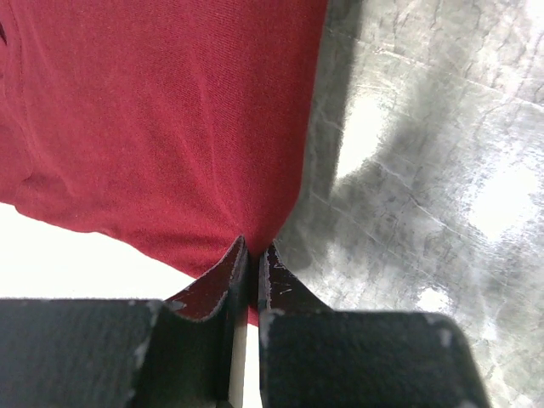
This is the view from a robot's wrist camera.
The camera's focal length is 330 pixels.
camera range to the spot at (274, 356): 3.1 cm.
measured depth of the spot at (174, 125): 17.1 cm.
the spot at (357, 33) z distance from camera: 13.2 cm.
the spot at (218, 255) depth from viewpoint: 18.0 cm.
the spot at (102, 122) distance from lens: 19.6 cm.
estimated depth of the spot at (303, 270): 17.3 cm.
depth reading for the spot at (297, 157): 14.6 cm.
